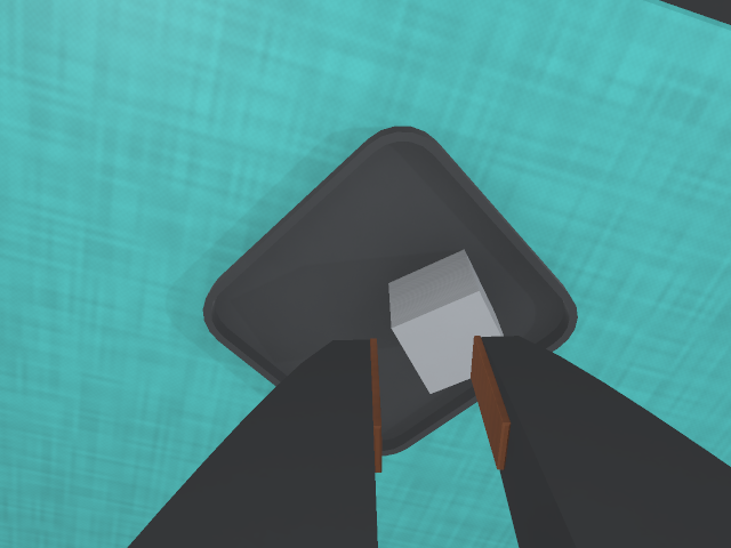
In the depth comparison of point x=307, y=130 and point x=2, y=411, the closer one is point x=307, y=130.
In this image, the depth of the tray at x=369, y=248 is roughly 27.2 centimetres.
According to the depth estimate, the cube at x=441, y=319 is 24.2 centimetres from the camera.
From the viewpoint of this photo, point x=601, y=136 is 24.9 centimetres away.
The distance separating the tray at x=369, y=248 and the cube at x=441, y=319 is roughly 5.4 centimetres.
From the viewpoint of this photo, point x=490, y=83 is 23.9 centimetres away.
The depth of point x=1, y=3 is 22.6 centimetres.
